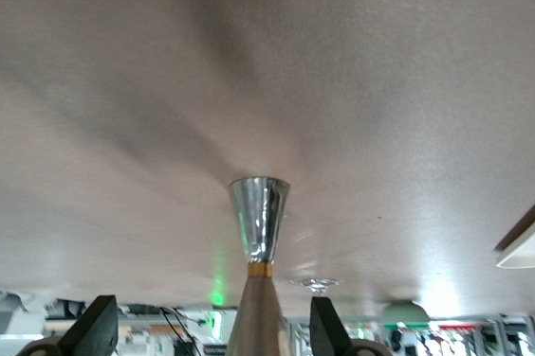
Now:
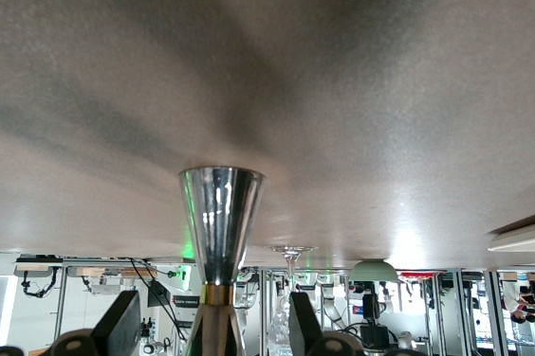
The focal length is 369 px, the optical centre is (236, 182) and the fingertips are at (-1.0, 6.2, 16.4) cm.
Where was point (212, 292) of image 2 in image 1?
[256, 272]
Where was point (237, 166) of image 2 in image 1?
[269, 175]
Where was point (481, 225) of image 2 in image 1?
[491, 232]
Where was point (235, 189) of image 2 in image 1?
[269, 193]
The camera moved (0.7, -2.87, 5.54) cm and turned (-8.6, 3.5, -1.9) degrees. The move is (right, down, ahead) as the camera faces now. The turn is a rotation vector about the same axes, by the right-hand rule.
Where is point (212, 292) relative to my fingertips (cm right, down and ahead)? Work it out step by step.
In image 1: (256, 272)
Lens distortion: small
With the camera's turn undone = (256, 272) rotated by (8.6, -3.5, 1.9) degrees = (231, 215)
Parallax in y = 215 - 292 = -77 px
Pixels from centre = 215 - 182 = 33 px
Depth = (focal length * move down - pixels from centre * move ahead) / parallax = (369 * (-2.87) - 33 * 5.54) / (-77) = (-1059.03 - 182.82) / (-77) = -1241.85 / (-77) = 16.1 cm
Right of the camera = (x - centre x) * depth / focal length = (212 - 236) * 16.1 / 369 = -1.0 cm
Down from the camera = (y - centre y) * depth / focal length = (292 - 182) * 16.1 / 369 = 4.8 cm
From the fingertips = (right, down, depth) - fingertips = (-1.0, 4.8, 16.1) - (-1.0, 6.2, 16.4) = (0.0, -1.4, -0.3) cm
Between the fingers? maybe
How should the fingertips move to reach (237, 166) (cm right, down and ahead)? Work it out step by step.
In image 1: (269, 175)
Lens distortion: small
With the camera's turn undone = (269, 175) rotated by (8.6, -3.5, 1.9) degrees = (248, 120)
Parallax in y = 120 - 166 = -46 px
Pixels from centre = 120 - 182 = -62 px
Depth = (focal length * move down - pixels from centre * move ahead) / parallax = (369 * (-2.87) - (-62) * 5.54) / (-46) = (-1059.03 - (-343.48)) / (-46) = -715.55 / (-46) = 15.6 cm
Right of the camera = (x - centre x) * depth / focal length = (237 - 236) * 15.6 / 369 = 0.0 cm
Down from the camera = (y - centre y) * depth / focal length = (166 - 182) * 15.6 / 369 = -0.7 cm
From the fingertips = (right, down, depth) - fingertips = (0.0, -0.7, 15.6) - (-1.0, 6.2, 16.4) = (1.0, -6.9, -0.8) cm
Between the fingers? no
